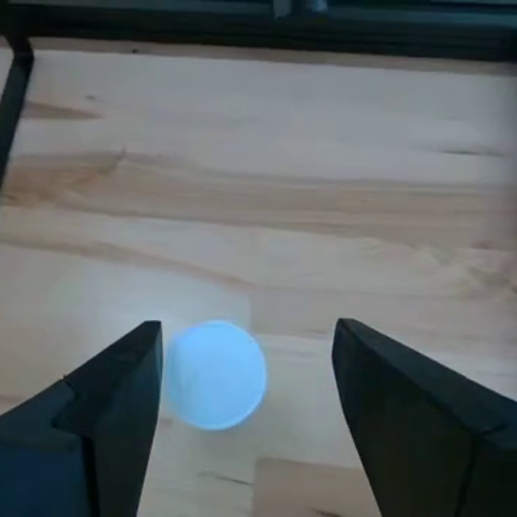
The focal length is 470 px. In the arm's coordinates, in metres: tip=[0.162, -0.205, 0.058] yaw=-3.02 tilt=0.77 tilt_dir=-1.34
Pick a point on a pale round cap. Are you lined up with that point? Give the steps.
Pale round cap: at (216, 375)
Spot straight below the gripper: (251, 345)
Offset right in the image ≈ -0.009 m
Offset up in the image ≈ -0.007 m
Image right, in the arm's axes = (cos(yaw), sin(yaw)) = (cos(-3.02), sin(-3.02)) = (-0.993, -0.121)
Image up, in the arm's axes = (-sin(yaw), cos(yaw)) = (0.121, -0.993)
Move = offset right × image right + offset up × image up = -0.009 × (-0.993, -0.121) + (-0.007) × (0.121, -0.993) = (0.008, 0.008) m
Goal = tip + move = (0.162, -0.205) + (0.008, 0.008) = (0.170, -0.197) m
Length of the move = √(0.008² + 0.008²) = 0.011 m
Lined up (within 0.02 m)? 0.011 < 0.02, so yes
